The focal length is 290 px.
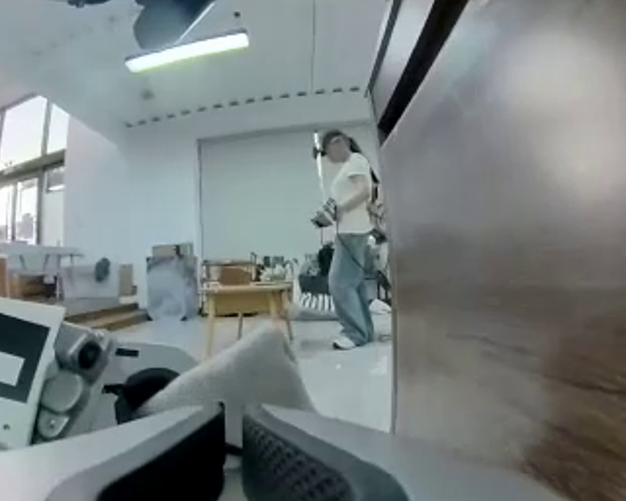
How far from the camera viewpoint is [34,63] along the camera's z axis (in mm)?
2065

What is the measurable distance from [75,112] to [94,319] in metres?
2.946

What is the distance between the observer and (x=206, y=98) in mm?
3953

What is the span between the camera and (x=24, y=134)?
4337 mm

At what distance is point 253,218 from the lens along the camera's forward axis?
453.3 centimetres

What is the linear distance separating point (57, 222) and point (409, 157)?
21.353 feet

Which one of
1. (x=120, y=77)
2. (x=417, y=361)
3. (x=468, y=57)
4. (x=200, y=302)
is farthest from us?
(x=200, y=302)

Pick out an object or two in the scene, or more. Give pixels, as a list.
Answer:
- wood door (599,245)

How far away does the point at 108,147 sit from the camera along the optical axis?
4.124m

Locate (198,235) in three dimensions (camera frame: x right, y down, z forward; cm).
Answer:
(-174.7, -23.5, 431.2)

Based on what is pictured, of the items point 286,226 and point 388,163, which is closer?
point 388,163

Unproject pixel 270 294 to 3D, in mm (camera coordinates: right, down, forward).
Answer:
(-226, 245, 1620)

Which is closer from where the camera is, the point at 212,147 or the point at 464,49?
the point at 464,49

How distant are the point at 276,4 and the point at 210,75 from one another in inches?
55.17

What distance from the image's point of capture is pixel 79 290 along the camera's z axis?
3.735 metres

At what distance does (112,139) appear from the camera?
393.7 cm

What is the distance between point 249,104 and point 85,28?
2.710 metres

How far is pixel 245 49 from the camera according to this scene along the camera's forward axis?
3082 mm
